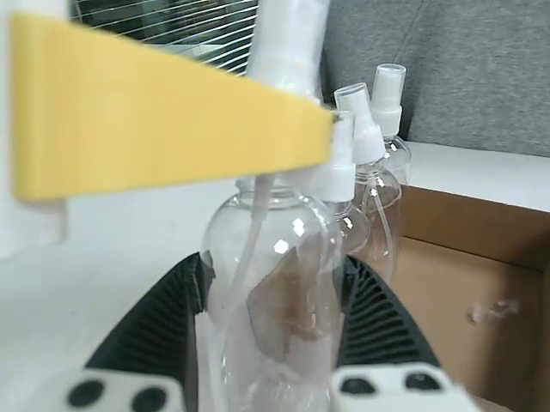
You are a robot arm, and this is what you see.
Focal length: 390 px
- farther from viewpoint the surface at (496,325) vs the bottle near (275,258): The surface at (496,325).
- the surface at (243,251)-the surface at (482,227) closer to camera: The surface at (243,251).
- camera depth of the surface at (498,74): 14.5 inches.
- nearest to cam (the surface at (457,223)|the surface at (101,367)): The surface at (101,367).
